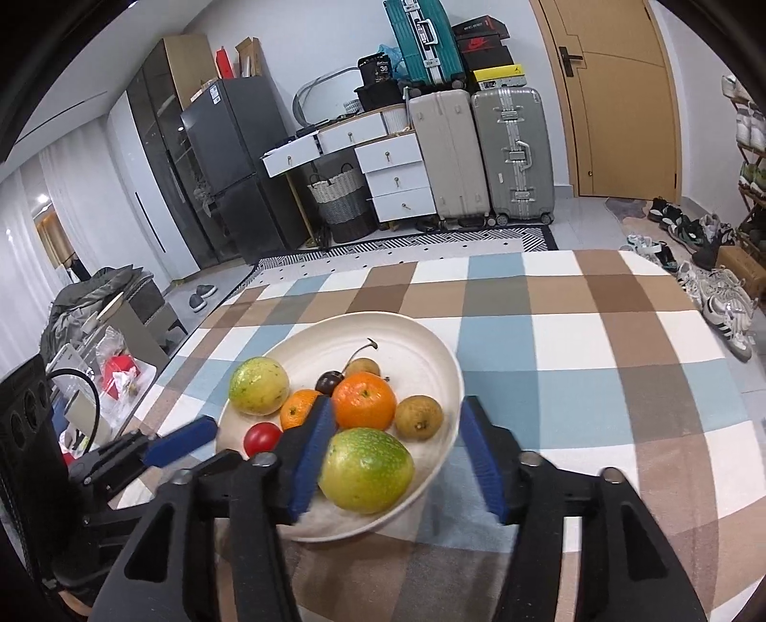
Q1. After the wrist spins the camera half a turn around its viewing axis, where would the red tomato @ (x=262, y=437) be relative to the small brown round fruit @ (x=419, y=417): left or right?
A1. Right

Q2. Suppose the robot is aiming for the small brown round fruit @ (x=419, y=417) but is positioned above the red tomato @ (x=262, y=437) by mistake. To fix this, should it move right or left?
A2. Right

